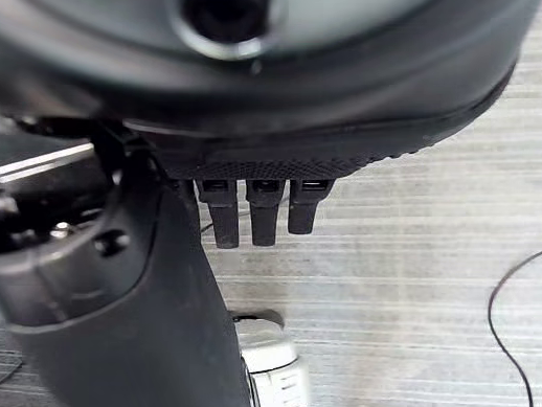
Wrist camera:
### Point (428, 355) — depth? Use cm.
Roughly 59.5 centimeters.

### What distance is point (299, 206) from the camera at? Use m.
Roughly 0.140 meters from the viewpoint.

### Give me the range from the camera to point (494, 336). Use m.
Approximately 0.580 meters.

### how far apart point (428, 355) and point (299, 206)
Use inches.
Somewhere around 23.7 inches.

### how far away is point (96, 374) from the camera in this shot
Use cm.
About 5.8 centimeters from the camera.

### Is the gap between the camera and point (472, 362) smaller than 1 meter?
Yes.

